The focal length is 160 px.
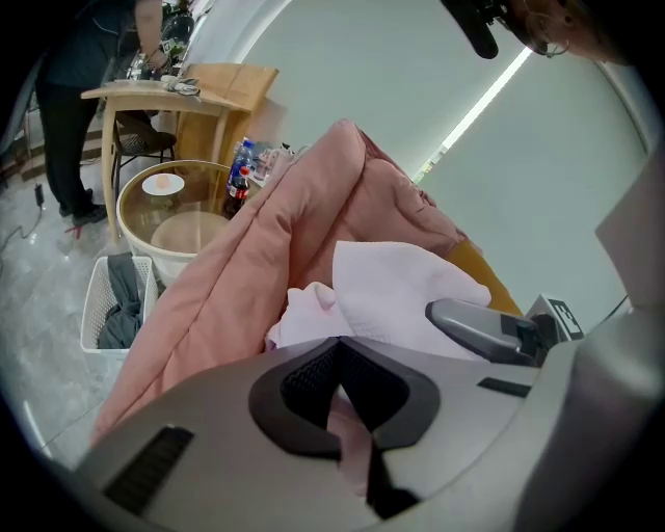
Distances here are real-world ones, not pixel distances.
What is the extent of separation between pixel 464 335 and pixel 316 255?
33.3 centimetres

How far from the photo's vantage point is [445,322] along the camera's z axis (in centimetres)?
11.1

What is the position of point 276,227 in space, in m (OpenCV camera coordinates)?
(-0.094, -0.061, 0.244)

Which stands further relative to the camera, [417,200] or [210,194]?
[210,194]

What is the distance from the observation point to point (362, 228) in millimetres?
406

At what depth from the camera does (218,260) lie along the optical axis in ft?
0.600

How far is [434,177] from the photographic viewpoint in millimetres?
571

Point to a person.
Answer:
(73, 94)

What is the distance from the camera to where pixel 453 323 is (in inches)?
4.29

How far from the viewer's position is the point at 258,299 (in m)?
0.213

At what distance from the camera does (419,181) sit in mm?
614

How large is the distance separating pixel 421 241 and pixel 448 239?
104 millimetres

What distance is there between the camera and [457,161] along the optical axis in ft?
1.639

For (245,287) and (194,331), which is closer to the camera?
(194,331)

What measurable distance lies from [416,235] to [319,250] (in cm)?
27.6

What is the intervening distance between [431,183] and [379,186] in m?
0.418

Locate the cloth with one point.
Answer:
[394,297]

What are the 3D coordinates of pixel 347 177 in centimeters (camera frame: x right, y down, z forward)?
(3.0, -19.8, 32.8)

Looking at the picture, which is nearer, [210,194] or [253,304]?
[253,304]

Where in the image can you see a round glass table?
(171, 207)
